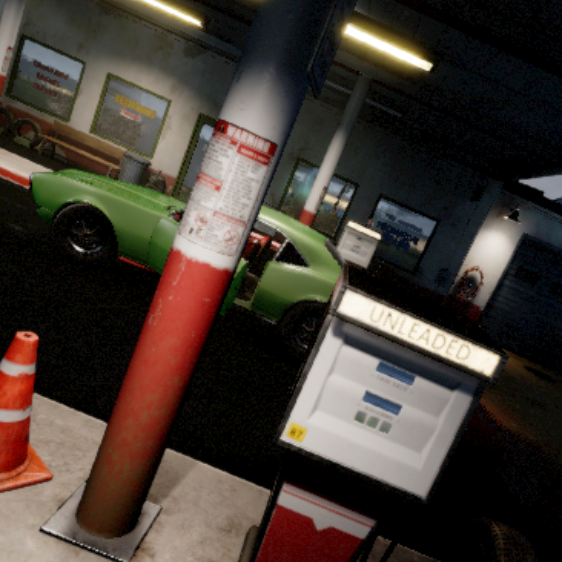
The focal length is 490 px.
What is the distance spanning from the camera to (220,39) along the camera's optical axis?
40.7ft

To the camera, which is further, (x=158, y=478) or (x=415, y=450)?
(x=158, y=478)

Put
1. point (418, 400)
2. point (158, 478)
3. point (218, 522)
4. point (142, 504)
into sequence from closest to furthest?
point (418, 400) < point (142, 504) < point (218, 522) < point (158, 478)

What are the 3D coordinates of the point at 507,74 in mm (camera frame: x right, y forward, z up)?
(2954, 6253, 2658)

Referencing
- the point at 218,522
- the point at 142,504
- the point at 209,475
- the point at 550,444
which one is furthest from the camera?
the point at 550,444

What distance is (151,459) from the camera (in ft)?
7.20

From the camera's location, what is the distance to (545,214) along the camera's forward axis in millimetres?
12950

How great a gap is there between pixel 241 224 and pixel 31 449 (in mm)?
1691

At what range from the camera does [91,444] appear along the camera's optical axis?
2863 mm

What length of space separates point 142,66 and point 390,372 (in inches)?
515

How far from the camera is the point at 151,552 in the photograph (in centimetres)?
228

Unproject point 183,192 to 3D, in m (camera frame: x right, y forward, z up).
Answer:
(-2.50, 13.47, 2.29)

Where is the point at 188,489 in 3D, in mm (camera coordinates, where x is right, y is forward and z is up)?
(-513, 2784, -1185)

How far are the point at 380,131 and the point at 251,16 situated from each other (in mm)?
4807

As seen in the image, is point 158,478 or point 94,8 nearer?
point 158,478

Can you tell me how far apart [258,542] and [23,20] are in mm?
14833

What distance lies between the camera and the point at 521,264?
13397 mm

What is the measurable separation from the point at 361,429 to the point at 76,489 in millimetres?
1519

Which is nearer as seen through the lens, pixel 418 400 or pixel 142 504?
pixel 418 400

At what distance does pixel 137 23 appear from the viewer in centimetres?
1289

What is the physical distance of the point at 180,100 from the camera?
1302 centimetres

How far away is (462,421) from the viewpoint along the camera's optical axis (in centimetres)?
186

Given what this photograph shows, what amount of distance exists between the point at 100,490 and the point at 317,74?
196 centimetres
